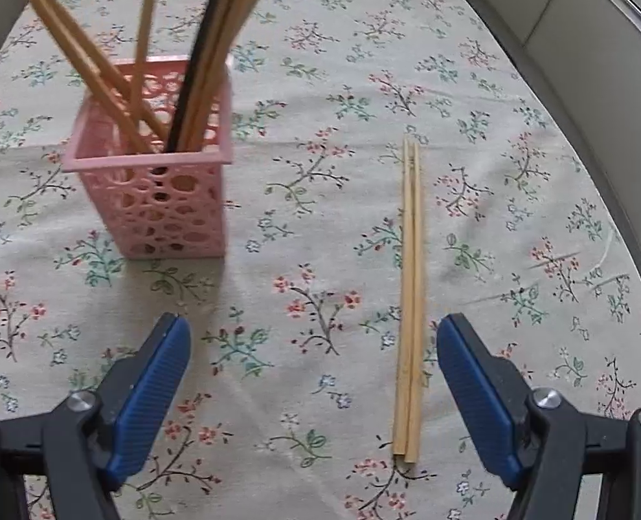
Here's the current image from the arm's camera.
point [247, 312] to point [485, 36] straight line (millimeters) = 438
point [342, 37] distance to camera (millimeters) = 357
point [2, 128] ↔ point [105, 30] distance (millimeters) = 148
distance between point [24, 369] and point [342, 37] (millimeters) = 396
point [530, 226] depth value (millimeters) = 297
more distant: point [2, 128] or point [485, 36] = point [485, 36]
